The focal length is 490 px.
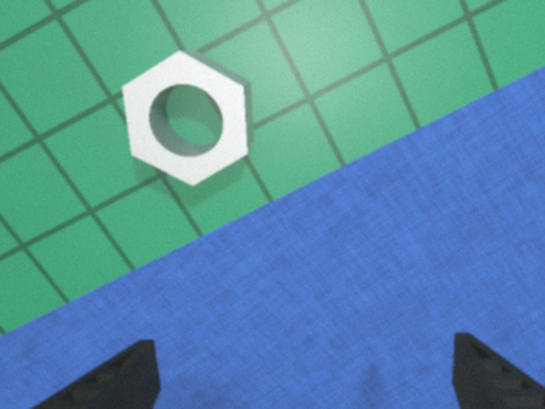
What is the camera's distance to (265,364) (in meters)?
0.223

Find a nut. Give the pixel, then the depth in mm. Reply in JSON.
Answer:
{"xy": [160, 132], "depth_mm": 179}

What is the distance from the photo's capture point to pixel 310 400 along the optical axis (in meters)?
0.228

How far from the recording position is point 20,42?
0.187 metres

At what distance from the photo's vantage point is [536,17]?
16.6cm

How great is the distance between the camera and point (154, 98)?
0.551 feet

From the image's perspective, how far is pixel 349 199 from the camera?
194 mm
